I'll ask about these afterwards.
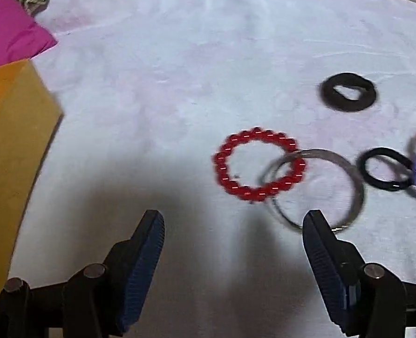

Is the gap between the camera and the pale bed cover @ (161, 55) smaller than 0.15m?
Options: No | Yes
No
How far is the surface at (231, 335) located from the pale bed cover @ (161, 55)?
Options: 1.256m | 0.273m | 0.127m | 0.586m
0.273m
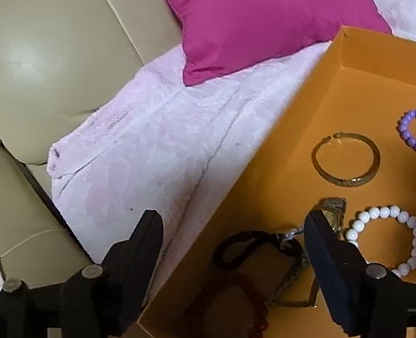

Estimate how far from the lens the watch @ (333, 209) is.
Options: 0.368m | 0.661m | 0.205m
0.205m
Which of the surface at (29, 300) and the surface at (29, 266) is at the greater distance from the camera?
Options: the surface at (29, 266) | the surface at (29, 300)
the surface at (29, 266)
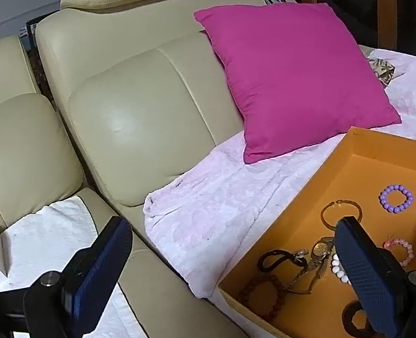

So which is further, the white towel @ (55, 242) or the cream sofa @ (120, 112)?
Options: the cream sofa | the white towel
the cream sofa
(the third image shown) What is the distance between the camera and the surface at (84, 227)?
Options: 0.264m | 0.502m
0.502m
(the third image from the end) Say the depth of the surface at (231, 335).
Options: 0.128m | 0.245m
0.128m
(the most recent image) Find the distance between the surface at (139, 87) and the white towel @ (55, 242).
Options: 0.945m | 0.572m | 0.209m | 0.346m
0.346m
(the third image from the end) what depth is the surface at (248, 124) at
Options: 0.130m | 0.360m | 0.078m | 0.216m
0.216m
